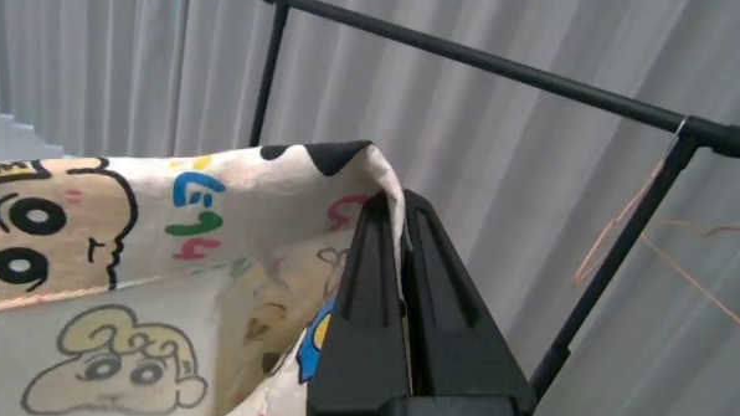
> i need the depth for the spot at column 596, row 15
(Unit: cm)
105.8 centimetres
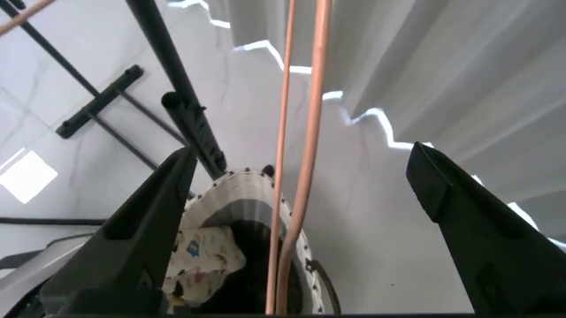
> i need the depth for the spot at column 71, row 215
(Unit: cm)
102.6 centimetres
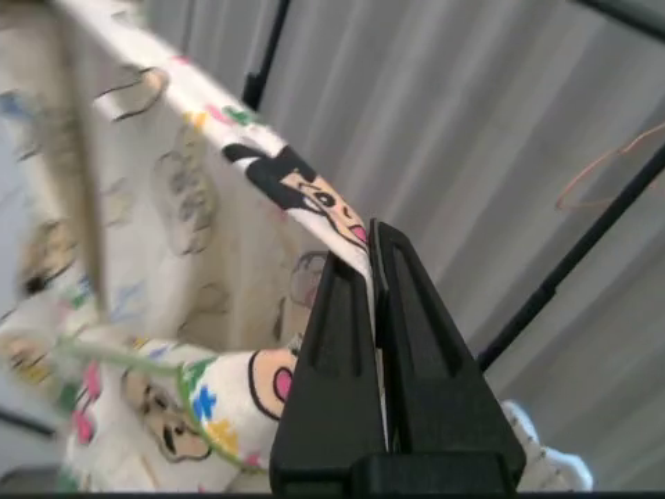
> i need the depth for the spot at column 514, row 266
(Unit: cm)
136.8 centimetres
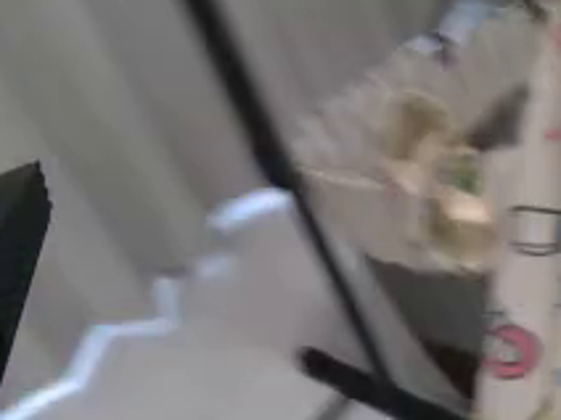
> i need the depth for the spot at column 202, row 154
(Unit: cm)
172.6 centimetres
